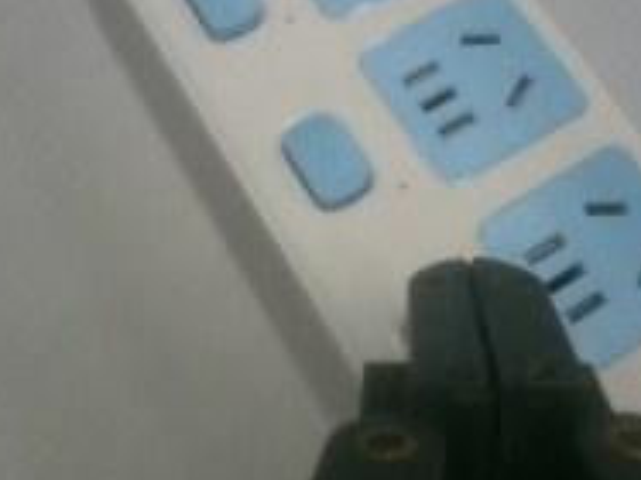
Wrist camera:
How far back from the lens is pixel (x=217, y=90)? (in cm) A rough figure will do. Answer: 15 cm
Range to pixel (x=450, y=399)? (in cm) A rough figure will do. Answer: 8 cm
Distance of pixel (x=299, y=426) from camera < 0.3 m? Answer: yes
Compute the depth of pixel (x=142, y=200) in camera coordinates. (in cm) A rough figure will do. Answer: 17 cm
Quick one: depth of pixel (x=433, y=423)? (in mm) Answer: 79 mm
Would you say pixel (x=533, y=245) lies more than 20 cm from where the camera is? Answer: no
